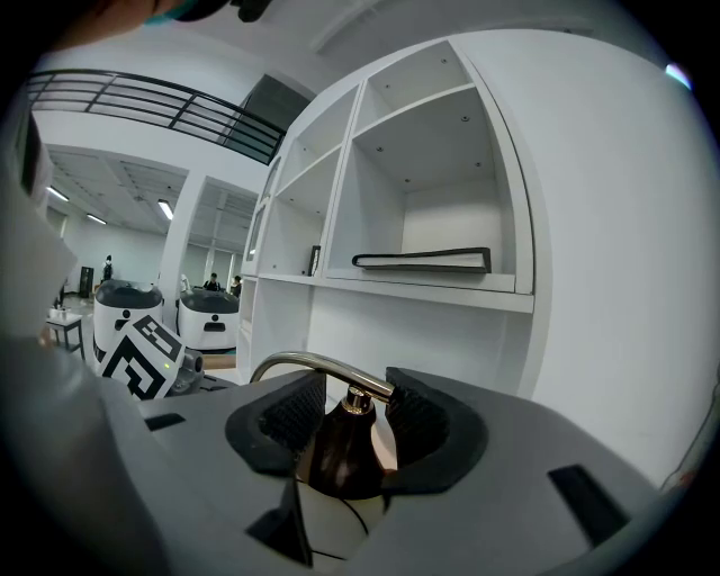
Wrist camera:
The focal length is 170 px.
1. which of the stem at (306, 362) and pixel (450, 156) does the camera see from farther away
pixel (450, 156)
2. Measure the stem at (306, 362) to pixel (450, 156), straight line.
44.5 centimeters
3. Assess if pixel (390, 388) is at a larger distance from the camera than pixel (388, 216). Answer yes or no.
no
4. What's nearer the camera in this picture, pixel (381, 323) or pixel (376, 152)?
pixel (376, 152)
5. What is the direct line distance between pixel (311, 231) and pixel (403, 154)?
50.0 centimeters
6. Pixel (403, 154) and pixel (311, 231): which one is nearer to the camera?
pixel (403, 154)
